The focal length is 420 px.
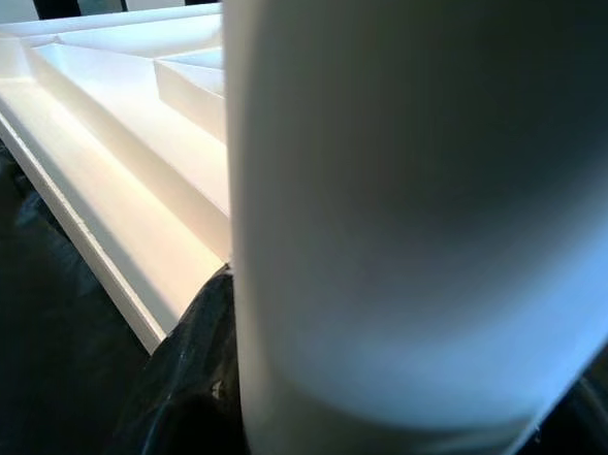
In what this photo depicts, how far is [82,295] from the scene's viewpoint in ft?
0.473

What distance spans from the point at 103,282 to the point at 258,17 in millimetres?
114

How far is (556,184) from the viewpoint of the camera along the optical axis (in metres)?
0.040

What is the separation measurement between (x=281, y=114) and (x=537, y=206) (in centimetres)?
3.4

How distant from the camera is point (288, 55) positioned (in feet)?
0.174

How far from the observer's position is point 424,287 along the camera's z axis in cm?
4.7

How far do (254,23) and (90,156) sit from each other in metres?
0.166

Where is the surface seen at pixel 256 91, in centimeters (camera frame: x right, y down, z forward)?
(-0.8, -2.2, 6.7)

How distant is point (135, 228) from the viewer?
162 mm

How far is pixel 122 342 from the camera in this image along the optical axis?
0.425ft

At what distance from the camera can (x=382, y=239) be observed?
43 millimetres

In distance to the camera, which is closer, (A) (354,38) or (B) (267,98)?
(A) (354,38)

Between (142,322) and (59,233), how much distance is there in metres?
0.072

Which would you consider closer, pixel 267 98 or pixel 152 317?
pixel 267 98

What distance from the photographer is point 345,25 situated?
0.040 m

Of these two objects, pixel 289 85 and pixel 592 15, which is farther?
pixel 289 85

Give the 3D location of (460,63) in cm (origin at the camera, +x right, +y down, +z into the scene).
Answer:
(1.3, -1.4, 3.4)
